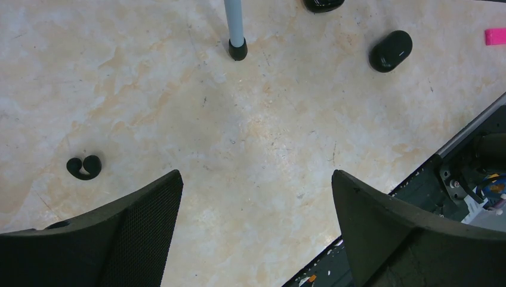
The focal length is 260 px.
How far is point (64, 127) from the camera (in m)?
0.23
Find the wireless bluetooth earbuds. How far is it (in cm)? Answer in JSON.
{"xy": [83, 166], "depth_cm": 22.7}
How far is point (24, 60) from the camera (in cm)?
22.1
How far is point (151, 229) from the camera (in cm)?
10.4
